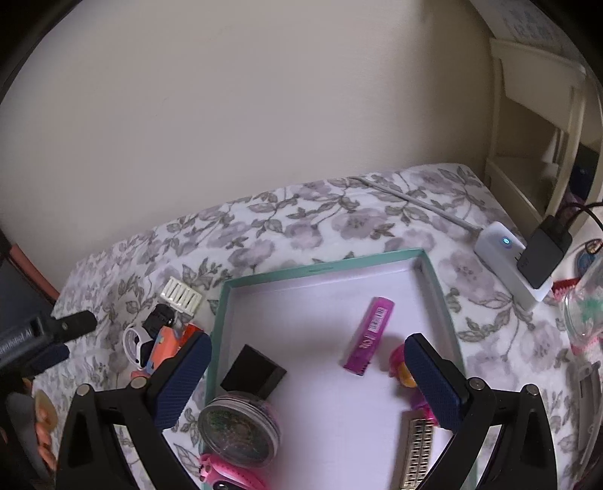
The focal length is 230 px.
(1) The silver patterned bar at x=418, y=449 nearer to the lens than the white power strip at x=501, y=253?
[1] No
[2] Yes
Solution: [2] Yes
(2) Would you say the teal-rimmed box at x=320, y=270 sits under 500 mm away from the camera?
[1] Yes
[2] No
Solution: [1] Yes
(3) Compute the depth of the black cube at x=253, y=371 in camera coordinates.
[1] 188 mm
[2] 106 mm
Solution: [1] 188 mm
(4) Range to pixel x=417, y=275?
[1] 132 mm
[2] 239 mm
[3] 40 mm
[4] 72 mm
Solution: [2] 239 mm
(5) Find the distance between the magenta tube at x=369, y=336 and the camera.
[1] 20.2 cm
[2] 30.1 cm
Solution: [1] 20.2 cm
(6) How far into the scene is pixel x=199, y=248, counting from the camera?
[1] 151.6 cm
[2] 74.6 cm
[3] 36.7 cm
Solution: [3] 36.7 cm
